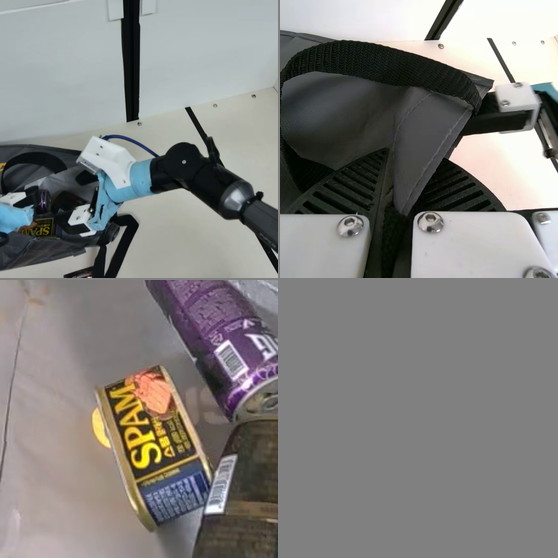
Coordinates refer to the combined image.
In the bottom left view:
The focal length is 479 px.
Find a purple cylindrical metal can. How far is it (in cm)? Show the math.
Position in the image: (226, 331)
Edge pixels: (190, 354), (258, 314)
Apparent span = √((258 − 190)² + (354 − 314)²) = 79 px
Real span ≈ 5.1 cm
Distance = focal length × real span ÷ apparent span = 479 × 5.1 ÷ 79 = 30.9 cm
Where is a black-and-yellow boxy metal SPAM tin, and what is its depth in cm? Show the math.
Position in the image: (150, 445)
Edge pixels: (127, 377), (182, 515)
Apparent span = √((182 − 127)² + (515 − 377)²) = 149 px
Real span ≈ 9.5 cm
Distance = focal length × real span ÷ apparent span = 479 × 9.5 ÷ 149 = 30.5 cm
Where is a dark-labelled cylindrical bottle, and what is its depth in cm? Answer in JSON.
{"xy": [248, 554], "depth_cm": 22.2}
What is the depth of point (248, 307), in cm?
31.4
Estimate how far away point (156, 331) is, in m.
0.386
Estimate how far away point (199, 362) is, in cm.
31.6
